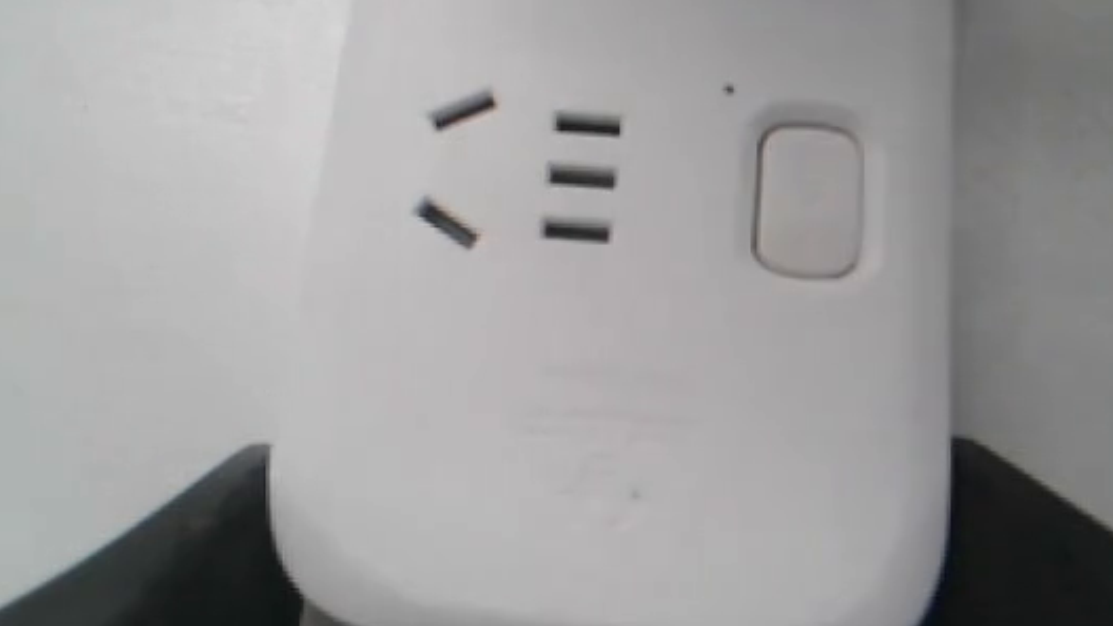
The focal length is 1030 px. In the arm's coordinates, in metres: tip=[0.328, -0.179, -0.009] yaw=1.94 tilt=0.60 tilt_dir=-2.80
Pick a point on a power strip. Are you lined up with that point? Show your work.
Power strip: at (603, 310)
Going straight down, the gripper lands at: (613, 558)
Offset right in the picture ≈ -0.002 m
Offset up in the picture ≈ 0.025 m
Picture right, in the arm's axes = (cos(yaw), sin(yaw)) = (cos(1.94), sin(1.94)) = (-0.361, 0.933)
Picture up, in the arm's axes = (-sin(yaw), cos(yaw)) = (-0.933, -0.361)
Move = offset right × picture right + offset up × picture up = -0.002 × (-0.361, 0.933) + 0.025 × (-0.933, -0.361) = (-0.023, -0.011) m
Goal = tip + move = (0.328, -0.179) + (-0.023, -0.011) = (0.305, -0.190) m
Length of the move = √((-0.023)² + (-0.011)²) = 0.025 m
Lined up (within 0.02 m)? 0.025 ≥ 0.02, so no
